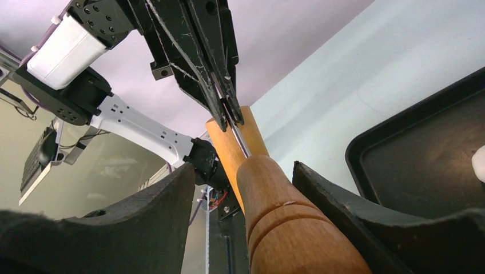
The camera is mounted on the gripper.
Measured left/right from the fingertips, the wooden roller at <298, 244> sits 1.5 cm right.
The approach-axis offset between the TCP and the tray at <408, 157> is 12.3 cm.
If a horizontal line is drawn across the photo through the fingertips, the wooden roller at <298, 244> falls below it.
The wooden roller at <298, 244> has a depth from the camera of 6.5 cm.
